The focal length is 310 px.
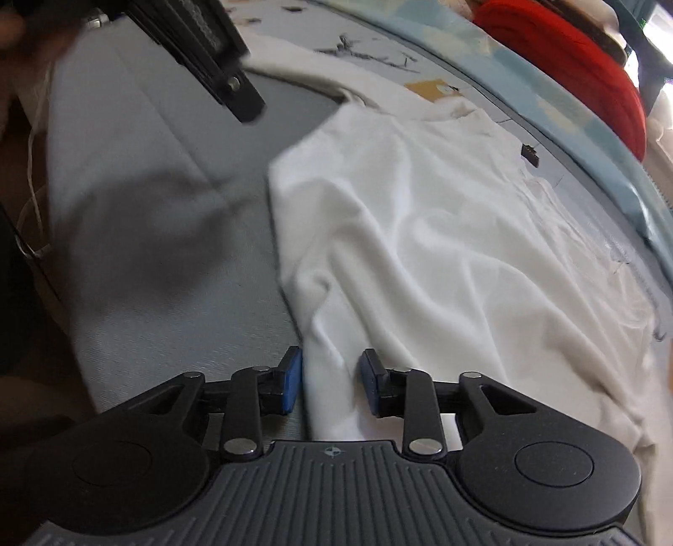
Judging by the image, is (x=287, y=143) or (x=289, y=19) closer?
(x=287, y=143)

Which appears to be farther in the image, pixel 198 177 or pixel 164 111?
pixel 164 111

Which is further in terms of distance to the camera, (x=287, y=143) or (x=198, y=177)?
(x=287, y=143)

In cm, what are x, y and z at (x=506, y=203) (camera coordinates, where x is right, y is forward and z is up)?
(18.8, 29.8, 8.8)

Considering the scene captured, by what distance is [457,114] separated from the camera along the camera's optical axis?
1.284ft

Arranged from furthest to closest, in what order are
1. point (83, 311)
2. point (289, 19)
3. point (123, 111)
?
point (289, 19) > point (123, 111) > point (83, 311)

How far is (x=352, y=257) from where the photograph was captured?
0.205m

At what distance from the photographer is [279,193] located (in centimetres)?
23.4

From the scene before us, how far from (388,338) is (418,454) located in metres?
0.108

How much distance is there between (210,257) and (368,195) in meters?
0.131

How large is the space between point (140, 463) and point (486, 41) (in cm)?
96.9

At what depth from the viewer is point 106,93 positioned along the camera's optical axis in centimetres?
29.1

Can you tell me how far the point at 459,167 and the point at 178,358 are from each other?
324 millimetres

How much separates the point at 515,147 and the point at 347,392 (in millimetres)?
421

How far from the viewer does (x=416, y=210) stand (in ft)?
0.834

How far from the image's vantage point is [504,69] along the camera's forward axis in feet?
1.793

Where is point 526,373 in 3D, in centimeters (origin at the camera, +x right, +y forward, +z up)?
(15.0, 20.5, -6.9)

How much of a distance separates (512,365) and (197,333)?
0.726ft

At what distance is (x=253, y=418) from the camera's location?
0.226ft

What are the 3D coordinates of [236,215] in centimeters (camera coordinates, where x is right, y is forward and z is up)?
(-7.3, 22.7, 5.2)

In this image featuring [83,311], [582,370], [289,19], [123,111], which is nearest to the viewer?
[83,311]

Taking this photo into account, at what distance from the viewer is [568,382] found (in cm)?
20.9

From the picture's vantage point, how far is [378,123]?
0.313m
